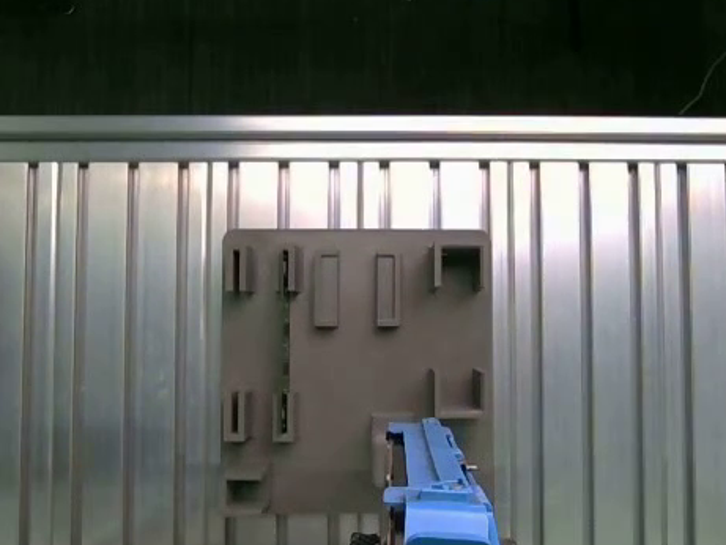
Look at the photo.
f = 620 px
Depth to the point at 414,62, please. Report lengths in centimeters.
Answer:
It's about 131.3 cm away.
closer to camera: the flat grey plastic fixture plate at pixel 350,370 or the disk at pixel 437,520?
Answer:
the disk
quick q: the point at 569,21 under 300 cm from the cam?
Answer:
yes
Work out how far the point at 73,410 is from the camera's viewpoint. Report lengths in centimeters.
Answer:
48.9 cm or so.
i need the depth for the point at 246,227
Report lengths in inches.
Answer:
About 19.5 in.
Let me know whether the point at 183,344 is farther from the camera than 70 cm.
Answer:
no
